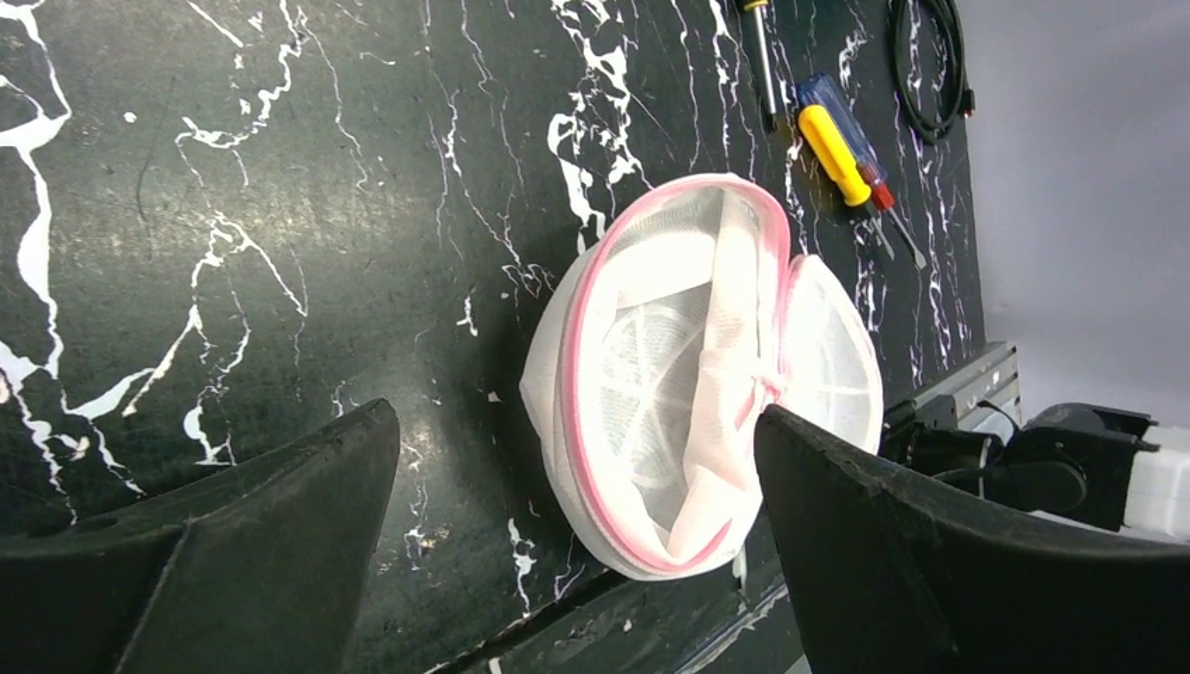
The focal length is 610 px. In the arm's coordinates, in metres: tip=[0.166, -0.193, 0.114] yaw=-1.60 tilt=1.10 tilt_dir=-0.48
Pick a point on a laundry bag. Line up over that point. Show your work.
Laundry bag: at (696, 329)
Spot straight below the gripper: (400, 400)
Offset right in the picture ≈ 0.160 m
Offset up in the picture ≈ 0.035 m
Picture right, in the arm's axes = (cos(yaw), sin(yaw)) = (cos(-1.60), sin(-1.60)) = (-0.029, -1.000)
Picture up, in the arm's axes = (-sin(yaw), cos(yaw)) = (1.000, -0.029)
Move = offset right × picture right + offset up × picture up = 0.160 × (-0.029, -1.000) + 0.035 × (1.000, -0.029) = (0.030, -0.161) m
Target = tip + move = (0.166, -0.193) + (0.030, -0.161) = (0.196, -0.354) m
Distance to move = √(0.030² + (-0.161)²) = 0.164 m
Lined up before the move (within 0.02 m)? 0.164 ≥ 0.02, so no
